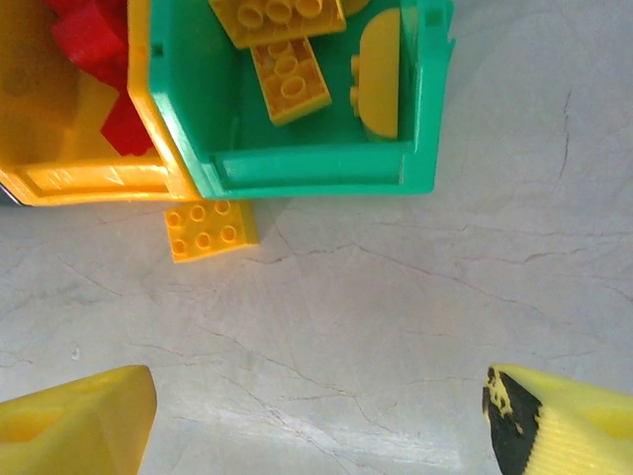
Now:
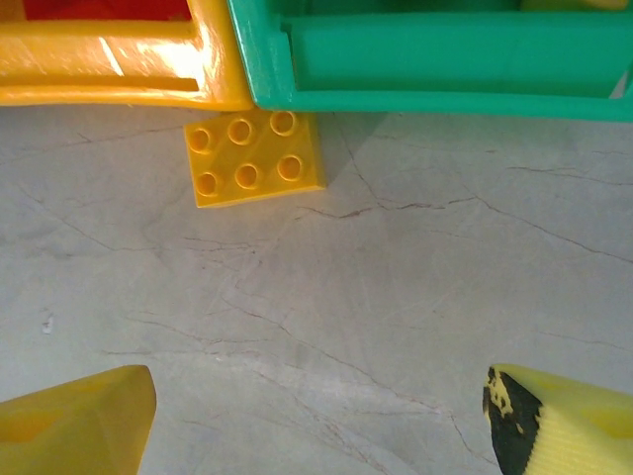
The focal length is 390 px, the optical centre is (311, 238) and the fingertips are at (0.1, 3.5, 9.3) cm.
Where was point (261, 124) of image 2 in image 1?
[210, 208]
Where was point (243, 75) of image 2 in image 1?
[193, 182]
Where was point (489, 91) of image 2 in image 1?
[332, 184]
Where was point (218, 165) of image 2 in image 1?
[184, 235]
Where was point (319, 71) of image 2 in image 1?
[236, 179]
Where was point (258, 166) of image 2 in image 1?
[209, 234]
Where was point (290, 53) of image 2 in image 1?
[216, 171]
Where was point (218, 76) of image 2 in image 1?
[178, 184]
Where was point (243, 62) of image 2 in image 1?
[191, 176]
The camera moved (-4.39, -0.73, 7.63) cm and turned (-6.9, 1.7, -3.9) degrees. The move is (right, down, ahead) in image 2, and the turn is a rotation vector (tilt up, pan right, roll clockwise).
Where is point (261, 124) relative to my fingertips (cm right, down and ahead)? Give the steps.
Same point in image 1: (210, 208)
Lens distortion: small
With the camera's turn undone = (210, 208) rotated by (6.9, -1.7, 3.9) degrees = (200, 152)
Parallax in x = 200 - 261 = -61 px
Pixels from centre = 200 - 311 = -111 px
Depth = (focal length * move right - pixels from centre * move ahead) / parallax = (390 * (-4.39) - (-111) * 7.63) / (-61) = (-1712.1 - (-846.93)) / (-61) = -865.17 / (-61) = 14.2 cm
Right of the camera = (x - centre x) * depth / focal length = (261 - 311) * 14.2 / 390 = -1.8 cm
Down from the camera = (y - centre y) * depth / focal length = (124 - 238) * 14.2 / 390 = -4.2 cm
From the fingertips = (right, down, depth) - fingertips = (-1.8, -4.2, 14.2) - (0.1, 3.5, 9.3) = (-1.9, -7.7, 4.9) cm
If I closed now, would that point be between the fingertips? no
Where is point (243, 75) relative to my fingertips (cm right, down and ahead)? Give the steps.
Same point in image 1: (193, 182)
Lens distortion: small
With the camera's turn undone = (193, 182) rotated by (6.9, -1.7, 3.9) degrees = (183, 124)
Parallax in x = 183 - 243 = -60 px
Pixels from centre = 183 - 311 = -128 px
Depth = (focal length * move right - pixels from centre * move ahead) / parallax = (390 * (-4.39) - (-128) * 7.63) / (-60) = (-1712.1 - (-976.64)) / (-60) = -735.46 / (-60) = 12.3 cm
Right of the camera = (x - centre x) * depth / focal length = (243 - 311) * 12.3 / 390 = -2.1 cm
Down from the camera = (y - centre y) * depth / focal length = (75 - 238) * 12.3 / 390 = -5.1 cm
From the fingertips = (right, down, depth) - fingertips = (-2.1, -5.1, 12.3) - (0.1, 3.5, 9.3) = (-2.2, -8.6, 3.0) cm
If I closed now, would that point be between the fingertips? no
